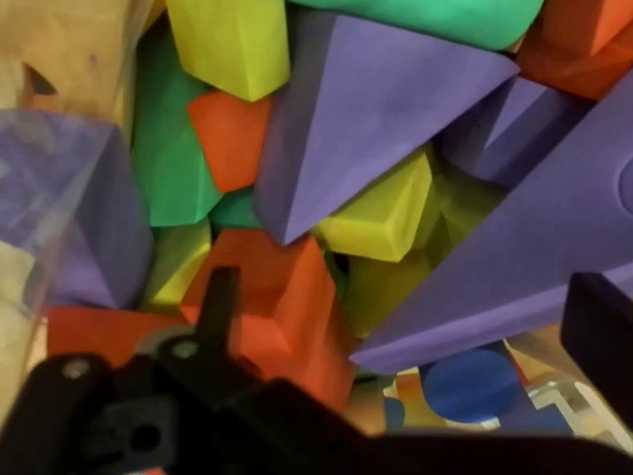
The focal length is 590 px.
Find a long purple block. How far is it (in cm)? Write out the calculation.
Position in the image: (383, 85)
Endpoints: (295, 22), (400, 160)
Size in pixels = sqrt((400 - 295)^2 + (160 - 22)^2) = 173 px
Real size ≈ 5.6 cm
Depth = focal length * real size / size in pixels = 590 * 5.6 / 173 = 19.1 cm
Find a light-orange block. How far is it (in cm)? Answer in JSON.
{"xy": [229, 119], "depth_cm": 20.7}
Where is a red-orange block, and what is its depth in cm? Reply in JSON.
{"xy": [290, 333], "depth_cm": 19.1}
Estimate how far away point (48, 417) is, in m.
0.092
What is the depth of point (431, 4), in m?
0.175
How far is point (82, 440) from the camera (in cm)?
9.4
